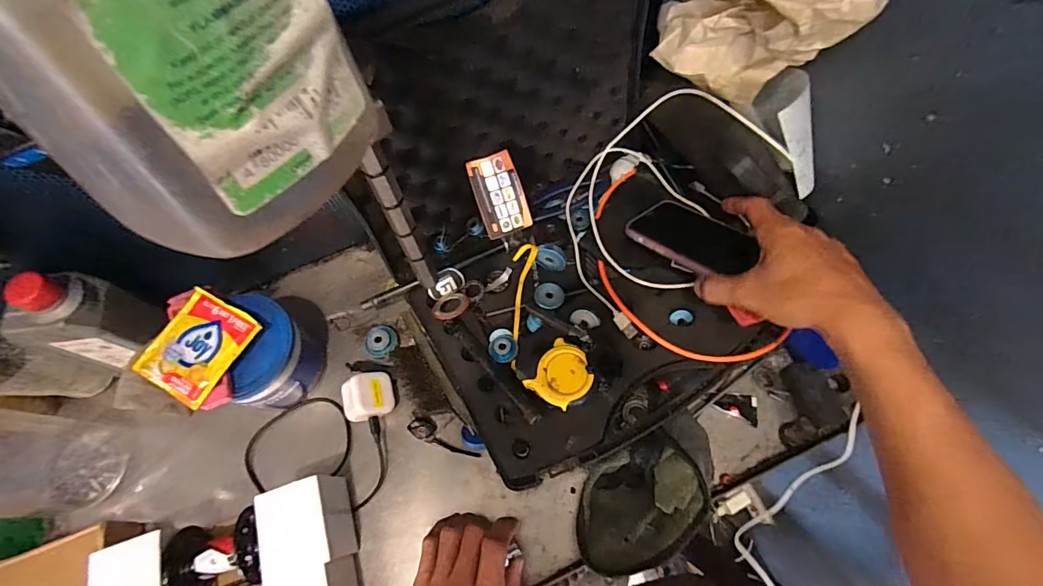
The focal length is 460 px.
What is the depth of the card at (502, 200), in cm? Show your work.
Endpoints: (486, 156), (512, 233)
Real size ~ 8.9 cm
Apparent size = sqrt((512 - 486)**2 + (233 - 156)**2) = 81 px
Distance = focal length * real size / apparent size = 460 * 8.9 / 81 = 50.5 cm
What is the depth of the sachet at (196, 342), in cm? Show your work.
Endpoints: (228, 303), (162, 390)
Real size ~ 10.3 cm
Apparent size = sqrt((228 - 162)**2 + (390 - 303)**2) = 109 px
Distance = focal length * real size / apparent size = 460 * 10.3 / 109 = 43.5 cm
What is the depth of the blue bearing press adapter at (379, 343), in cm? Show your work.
Endpoints: (364, 341), (399, 341)
Real size ~ 4.0 cm
Apparent size = 399 - 364 = 35 px
Distance = focal length * real size / apparent size = 460 * 4.0 / 35 = 52.6 cm
